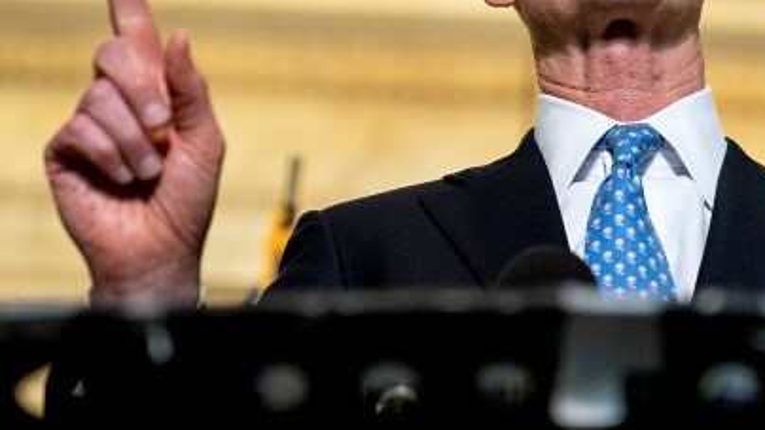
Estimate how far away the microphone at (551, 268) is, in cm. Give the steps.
Opposite edges: (494, 283), (594, 276)
Actual size across the view ≈ 4.8 cm
Size in pixels = √((594 − 494)² + (283 − 276)²) = 100 px
Focal length ≈ 3560 px
Distance = focal length × actual size / size in pixels = 3560 × 4.8 / 100 = 170.9 cm
